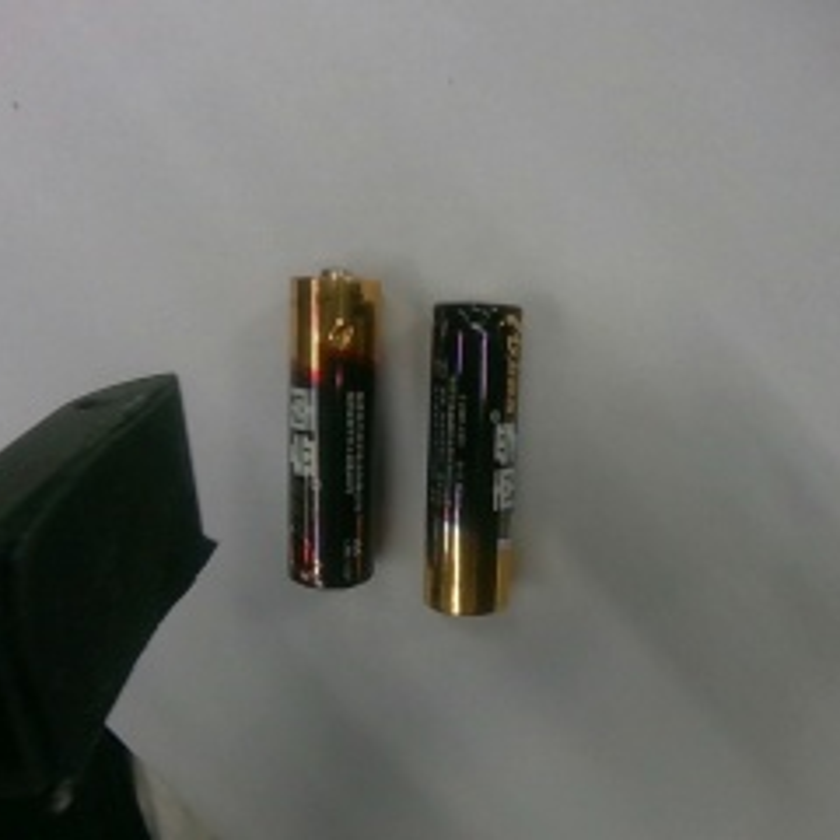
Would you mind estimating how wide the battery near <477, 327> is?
approx. 0.5 in
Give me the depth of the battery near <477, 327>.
approx. 4.5 in
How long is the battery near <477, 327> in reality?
approx. 1.9 in
